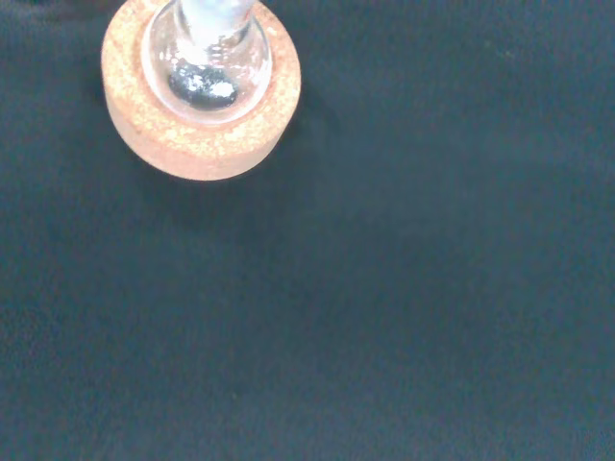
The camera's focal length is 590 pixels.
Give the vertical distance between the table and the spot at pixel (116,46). Measured up from the table, the spot at pixel (116,46) is at 1.2 in.
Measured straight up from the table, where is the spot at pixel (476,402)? Relative to the table, the height of the spot at pixel (476,402) is 0.0 in.
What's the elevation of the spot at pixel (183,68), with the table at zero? Relative to the table, the height of the spot at pixel (183,68) is 1.6 in.
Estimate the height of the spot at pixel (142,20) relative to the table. Measured up from the table, the spot at pixel (142,20) is at 1.3 in.
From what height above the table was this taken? The camera is 9.7 in above the table.
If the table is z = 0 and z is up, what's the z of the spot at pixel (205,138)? Measured up from the table, the spot at pixel (205,138) is at 1.2 in.
